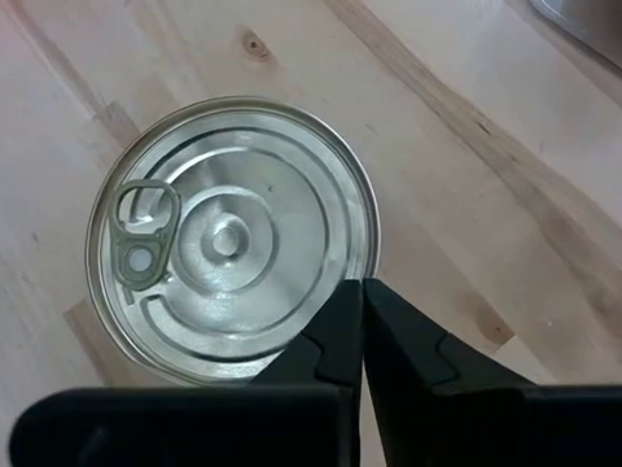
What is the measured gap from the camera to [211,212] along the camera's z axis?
0.13m

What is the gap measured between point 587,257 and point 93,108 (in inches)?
8.15

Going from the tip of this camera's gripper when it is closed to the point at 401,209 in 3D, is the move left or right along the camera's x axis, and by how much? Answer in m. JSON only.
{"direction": "right", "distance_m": 0.019}

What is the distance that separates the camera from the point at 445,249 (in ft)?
0.51

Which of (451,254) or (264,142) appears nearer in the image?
(264,142)

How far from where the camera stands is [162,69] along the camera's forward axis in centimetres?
18.4

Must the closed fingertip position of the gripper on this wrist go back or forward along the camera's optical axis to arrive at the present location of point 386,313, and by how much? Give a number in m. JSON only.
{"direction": "back", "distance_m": 0.026}

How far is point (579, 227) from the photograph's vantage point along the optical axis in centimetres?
14.9

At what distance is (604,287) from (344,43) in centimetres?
13.7

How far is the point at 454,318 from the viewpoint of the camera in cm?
14.9

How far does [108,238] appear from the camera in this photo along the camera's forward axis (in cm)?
12.7

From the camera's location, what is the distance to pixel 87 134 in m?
0.18

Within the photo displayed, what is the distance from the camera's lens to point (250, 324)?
0.13 metres

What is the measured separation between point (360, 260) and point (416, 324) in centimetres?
5.4

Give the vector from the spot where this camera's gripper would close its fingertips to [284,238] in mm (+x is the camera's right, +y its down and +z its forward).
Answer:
(-23, -16, 23)

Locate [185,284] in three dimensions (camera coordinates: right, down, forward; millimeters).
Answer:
(-38, 15, 129)

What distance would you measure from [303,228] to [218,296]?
3.3 centimetres

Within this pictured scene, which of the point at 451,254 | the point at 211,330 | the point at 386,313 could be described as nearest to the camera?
the point at 386,313

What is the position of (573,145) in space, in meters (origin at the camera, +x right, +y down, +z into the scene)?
(0.099, -0.033, 0.154)

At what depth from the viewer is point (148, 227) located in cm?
12.9

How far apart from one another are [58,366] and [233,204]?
0.10 m

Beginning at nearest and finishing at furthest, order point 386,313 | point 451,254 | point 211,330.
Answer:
point 386,313
point 211,330
point 451,254

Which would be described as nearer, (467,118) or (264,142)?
(264,142)

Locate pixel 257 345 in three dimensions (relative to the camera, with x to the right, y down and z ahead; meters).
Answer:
(-0.016, 0.033, 0.125)

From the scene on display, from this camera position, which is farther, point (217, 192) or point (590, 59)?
point (590, 59)

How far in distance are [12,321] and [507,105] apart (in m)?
0.21

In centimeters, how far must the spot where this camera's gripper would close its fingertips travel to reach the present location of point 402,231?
5.5
